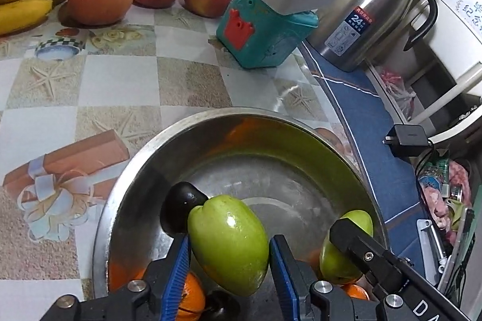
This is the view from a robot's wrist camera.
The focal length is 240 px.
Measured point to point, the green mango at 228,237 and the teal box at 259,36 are 19.9 cm apart.
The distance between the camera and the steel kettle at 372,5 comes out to 26.9 cm.
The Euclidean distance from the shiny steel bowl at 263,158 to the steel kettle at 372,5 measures 33.6 cm.
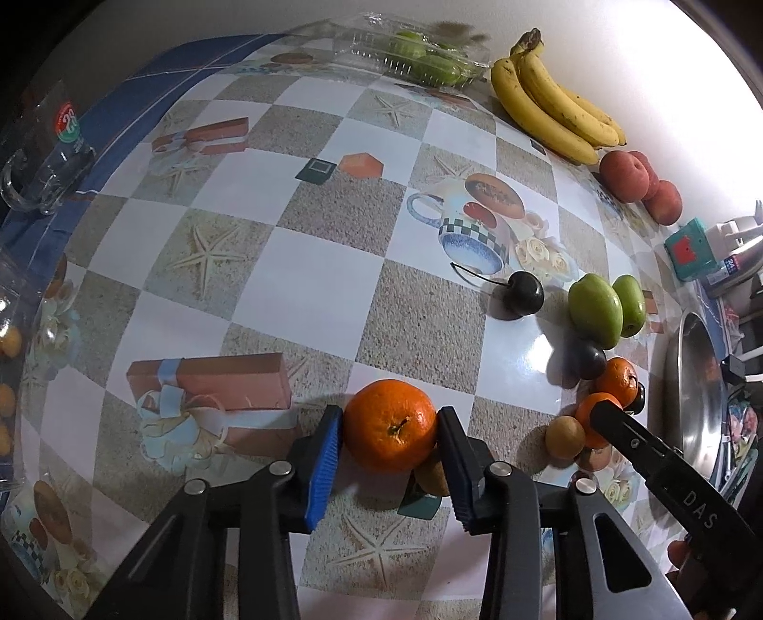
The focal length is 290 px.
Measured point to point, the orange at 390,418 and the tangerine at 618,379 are 16.0 cm apart.
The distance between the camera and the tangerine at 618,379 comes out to 14.9 cm.
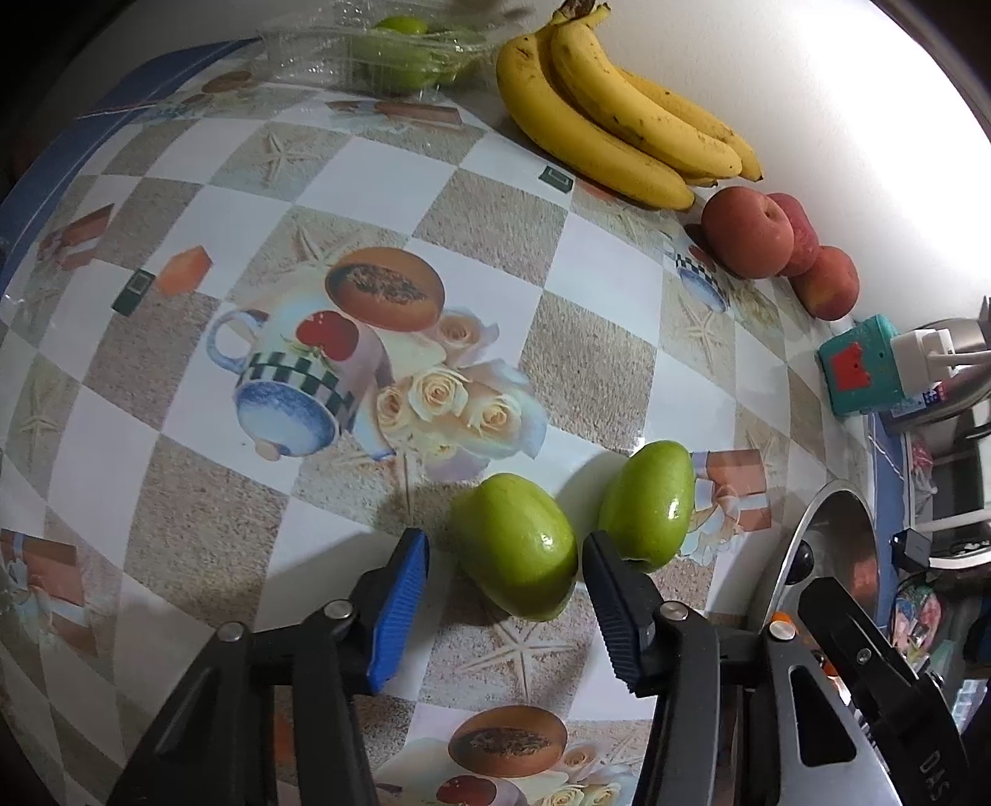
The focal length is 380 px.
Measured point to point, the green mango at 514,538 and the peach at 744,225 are 24.9 cm apart.
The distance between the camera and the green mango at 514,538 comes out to 10.6 cm.
